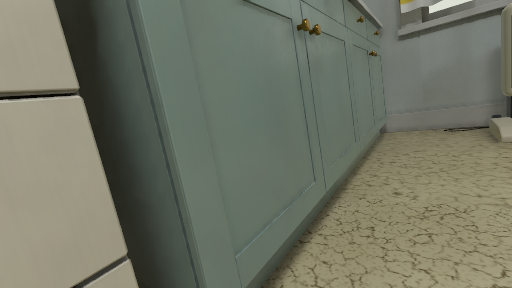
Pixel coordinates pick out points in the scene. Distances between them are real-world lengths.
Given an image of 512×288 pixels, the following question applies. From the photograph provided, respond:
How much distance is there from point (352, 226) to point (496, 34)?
1631 mm

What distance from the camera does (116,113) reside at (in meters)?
0.343

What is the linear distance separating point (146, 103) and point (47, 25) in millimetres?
113

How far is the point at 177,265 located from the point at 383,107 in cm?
172.2

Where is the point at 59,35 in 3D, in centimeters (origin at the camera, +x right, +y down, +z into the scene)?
(-17.3, -9.6, 20.4)

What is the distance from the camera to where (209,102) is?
1.110 ft

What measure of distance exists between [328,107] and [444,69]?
4.516 feet

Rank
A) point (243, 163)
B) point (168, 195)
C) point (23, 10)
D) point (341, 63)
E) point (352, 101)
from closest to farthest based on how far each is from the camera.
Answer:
point (23, 10), point (168, 195), point (243, 163), point (341, 63), point (352, 101)

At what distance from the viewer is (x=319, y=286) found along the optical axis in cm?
48.4

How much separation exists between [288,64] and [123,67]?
354 millimetres

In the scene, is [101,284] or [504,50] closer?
[101,284]

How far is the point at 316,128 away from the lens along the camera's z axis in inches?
25.36

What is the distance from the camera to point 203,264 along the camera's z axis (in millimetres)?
311

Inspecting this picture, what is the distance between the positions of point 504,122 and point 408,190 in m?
0.876

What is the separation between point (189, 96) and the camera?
12.03 inches

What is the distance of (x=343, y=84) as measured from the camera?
2.911 feet

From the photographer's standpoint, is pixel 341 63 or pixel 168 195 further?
pixel 341 63

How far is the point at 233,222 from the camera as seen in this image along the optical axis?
1.202 feet

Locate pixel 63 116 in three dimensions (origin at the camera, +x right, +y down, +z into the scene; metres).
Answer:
(-0.169, -0.024, 0.204)

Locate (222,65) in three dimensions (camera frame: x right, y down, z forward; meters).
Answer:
(-0.053, -0.123, 0.364)

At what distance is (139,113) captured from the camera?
30.5 centimetres

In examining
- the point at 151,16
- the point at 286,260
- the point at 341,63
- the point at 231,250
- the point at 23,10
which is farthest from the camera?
the point at 341,63

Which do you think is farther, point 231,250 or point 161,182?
point 231,250
